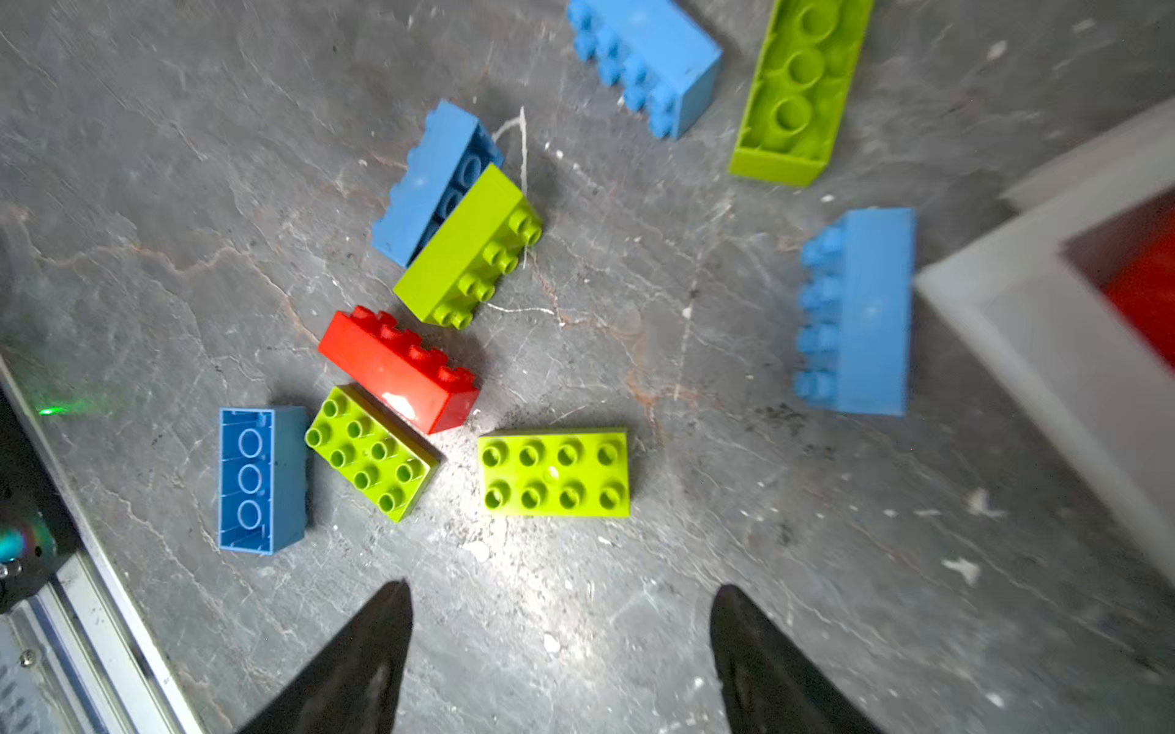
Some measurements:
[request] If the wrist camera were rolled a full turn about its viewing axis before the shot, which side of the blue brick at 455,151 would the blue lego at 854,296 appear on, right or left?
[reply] right
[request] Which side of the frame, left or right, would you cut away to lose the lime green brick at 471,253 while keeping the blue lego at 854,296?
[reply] left
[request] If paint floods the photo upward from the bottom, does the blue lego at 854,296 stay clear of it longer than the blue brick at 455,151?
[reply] no
